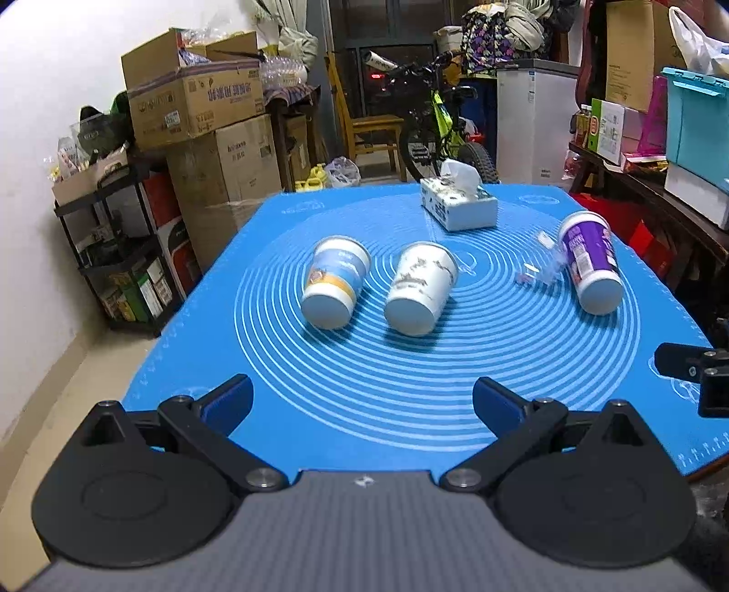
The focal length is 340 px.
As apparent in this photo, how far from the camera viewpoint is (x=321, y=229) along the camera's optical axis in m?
0.561

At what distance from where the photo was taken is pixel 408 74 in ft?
4.215

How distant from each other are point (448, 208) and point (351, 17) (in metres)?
3.031

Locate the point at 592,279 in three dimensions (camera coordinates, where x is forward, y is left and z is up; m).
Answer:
(0.302, -0.238, 0.020)

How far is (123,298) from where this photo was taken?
1.018 metres

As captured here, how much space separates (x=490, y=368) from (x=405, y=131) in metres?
1.753

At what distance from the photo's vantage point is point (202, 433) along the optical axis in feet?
0.237

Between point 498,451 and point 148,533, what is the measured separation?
72mm

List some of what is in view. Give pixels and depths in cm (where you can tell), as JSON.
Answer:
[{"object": "tissue box", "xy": [458, 208], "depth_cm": 48.9}, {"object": "bicycle", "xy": [439, 123]}, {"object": "blue mat", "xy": [364, 387], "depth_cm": 28.7}, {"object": "purple cup", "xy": [589, 269], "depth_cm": 31.2}]

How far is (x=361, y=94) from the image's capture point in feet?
9.037

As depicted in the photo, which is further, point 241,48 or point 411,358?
point 241,48

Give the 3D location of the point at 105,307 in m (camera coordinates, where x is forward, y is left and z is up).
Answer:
(1.058, 1.029, -0.035)

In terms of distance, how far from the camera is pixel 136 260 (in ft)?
3.147

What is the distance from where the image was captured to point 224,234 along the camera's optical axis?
1.110 m

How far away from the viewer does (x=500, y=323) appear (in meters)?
0.335

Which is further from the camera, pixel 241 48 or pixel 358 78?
pixel 358 78

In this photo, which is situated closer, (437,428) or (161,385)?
(437,428)

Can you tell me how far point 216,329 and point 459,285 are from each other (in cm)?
29.0
